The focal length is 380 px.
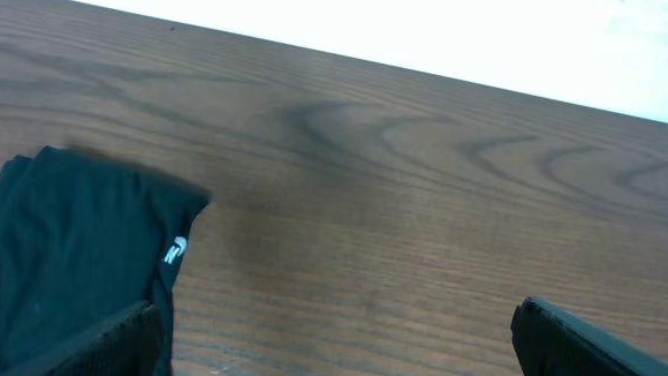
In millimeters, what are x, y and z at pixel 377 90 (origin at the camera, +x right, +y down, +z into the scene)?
(50, -112, 429)

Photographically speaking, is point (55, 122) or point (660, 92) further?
point (660, 92)

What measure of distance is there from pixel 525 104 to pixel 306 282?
0.353 metres

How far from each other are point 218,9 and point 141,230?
24.8 centimetres

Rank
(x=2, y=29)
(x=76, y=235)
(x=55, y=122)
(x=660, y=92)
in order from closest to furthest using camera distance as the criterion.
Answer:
(x=76, y=235) → (x=55, y=122) → (x=2, y=29) → (x=660, y=92)

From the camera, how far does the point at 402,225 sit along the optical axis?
36.4cm

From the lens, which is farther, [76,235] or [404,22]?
[404,22]

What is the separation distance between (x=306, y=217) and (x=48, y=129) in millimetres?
246

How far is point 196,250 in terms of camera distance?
1.044 ft

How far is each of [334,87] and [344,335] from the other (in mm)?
260

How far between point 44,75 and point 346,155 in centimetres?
30.2

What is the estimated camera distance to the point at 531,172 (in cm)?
42.1

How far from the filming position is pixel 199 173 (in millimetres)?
347

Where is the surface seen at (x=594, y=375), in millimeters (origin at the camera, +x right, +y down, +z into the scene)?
(47, 34, 67)

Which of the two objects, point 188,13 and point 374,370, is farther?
point 188,13

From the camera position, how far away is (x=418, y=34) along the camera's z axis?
40.3 cm

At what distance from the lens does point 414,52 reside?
0.427 meters

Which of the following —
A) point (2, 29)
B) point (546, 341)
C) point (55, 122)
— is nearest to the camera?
point (546, 341)

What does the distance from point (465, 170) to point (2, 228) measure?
414 mm

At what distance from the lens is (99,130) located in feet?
1.139

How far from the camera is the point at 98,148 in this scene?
340 mm

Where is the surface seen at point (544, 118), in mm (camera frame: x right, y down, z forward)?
(264, -87, 461)

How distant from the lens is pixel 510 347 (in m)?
0.332
